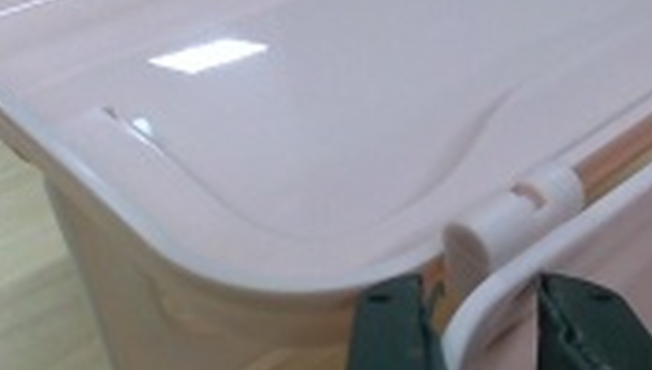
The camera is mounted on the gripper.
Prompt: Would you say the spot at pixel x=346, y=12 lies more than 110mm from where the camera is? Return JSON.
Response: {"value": true}

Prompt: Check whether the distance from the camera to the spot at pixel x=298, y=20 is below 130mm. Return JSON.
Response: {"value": false}

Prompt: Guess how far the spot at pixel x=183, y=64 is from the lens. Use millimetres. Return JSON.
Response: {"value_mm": 211}

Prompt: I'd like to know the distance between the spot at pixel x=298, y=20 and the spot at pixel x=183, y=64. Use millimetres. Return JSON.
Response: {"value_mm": 38}

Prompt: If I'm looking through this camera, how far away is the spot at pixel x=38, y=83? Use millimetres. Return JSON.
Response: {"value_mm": 200}

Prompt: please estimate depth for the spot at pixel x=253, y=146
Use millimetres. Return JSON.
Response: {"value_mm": 188}

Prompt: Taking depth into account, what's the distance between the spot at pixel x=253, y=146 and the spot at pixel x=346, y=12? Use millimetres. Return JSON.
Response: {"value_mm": 66}

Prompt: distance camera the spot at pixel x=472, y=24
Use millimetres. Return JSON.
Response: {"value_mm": 233}

